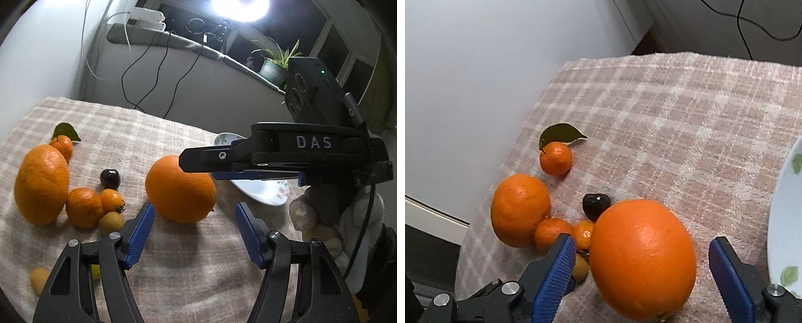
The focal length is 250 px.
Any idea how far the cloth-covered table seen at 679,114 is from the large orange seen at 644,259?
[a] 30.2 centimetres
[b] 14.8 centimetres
[b]

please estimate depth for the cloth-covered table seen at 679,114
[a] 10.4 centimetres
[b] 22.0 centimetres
[b]

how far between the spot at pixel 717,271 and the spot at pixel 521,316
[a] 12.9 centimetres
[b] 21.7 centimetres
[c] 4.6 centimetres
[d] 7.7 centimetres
[d]

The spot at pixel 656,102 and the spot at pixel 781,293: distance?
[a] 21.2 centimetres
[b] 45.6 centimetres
[a]

